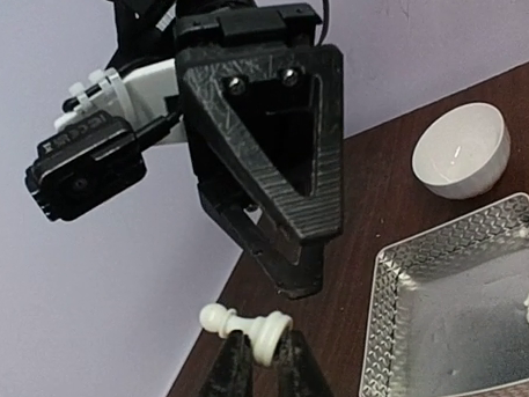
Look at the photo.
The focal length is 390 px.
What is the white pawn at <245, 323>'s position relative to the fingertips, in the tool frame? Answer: 0.5 centimetres left, 0.8 centimetres up and 0.2 centimetres forward
